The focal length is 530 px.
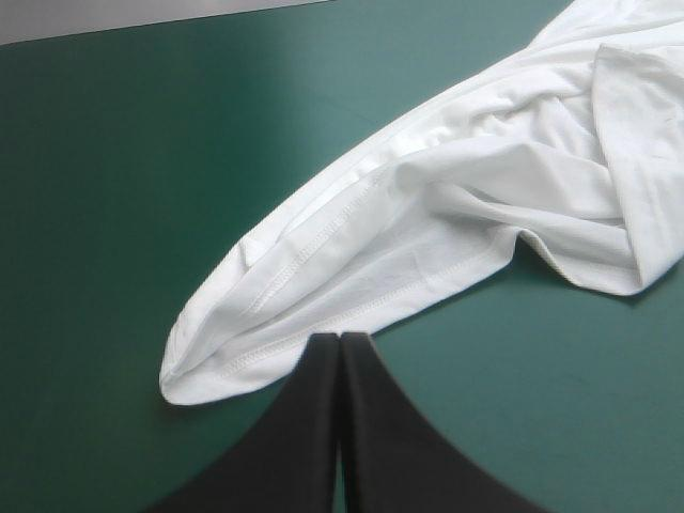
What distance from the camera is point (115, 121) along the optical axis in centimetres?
46.7

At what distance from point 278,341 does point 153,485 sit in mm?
89

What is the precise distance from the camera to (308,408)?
8.3 centimetres

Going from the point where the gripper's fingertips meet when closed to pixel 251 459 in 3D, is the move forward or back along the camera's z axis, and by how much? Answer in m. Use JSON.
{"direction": "back", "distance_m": 0.050}

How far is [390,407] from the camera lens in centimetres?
8.4

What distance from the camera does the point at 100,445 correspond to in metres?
0.267

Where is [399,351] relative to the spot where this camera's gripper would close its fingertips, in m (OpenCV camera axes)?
(0.032, 0.034, 0.166)

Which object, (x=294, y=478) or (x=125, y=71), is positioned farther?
(x=125, y=71)

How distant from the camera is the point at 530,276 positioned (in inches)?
12.24

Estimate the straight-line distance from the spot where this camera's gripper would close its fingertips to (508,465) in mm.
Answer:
161

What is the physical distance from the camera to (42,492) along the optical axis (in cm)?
25.4

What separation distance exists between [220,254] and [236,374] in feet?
0.299

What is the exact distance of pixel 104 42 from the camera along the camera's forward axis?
0.575 m

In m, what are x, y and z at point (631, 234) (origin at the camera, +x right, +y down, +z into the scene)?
(0.174, 0.003, 0.317)

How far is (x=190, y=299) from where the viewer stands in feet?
0.985

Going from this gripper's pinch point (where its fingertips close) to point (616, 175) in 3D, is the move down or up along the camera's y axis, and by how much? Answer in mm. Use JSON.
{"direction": "up", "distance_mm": 66}

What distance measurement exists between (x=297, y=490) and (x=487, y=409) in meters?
0.220

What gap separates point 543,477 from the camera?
23.7 centimetres

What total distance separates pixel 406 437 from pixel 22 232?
38.4 centimetres

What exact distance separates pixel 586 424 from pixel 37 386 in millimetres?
284

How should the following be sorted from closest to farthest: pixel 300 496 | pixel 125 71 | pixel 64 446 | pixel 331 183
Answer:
1. pixel 300 496
2. pixel 64 446
3. pixel 331 183
4. pixel 125 71

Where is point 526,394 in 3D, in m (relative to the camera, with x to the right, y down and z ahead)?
(0.093, 0.082, 0.263)

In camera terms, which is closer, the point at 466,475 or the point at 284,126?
the point at 466,475

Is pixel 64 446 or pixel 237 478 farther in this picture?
pixel 64 446

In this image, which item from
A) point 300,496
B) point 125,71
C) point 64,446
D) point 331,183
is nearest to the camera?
point 300,496

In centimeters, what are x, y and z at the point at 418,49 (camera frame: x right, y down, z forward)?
(7.6, -17.0, 49.9)

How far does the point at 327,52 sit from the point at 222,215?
22.5cm
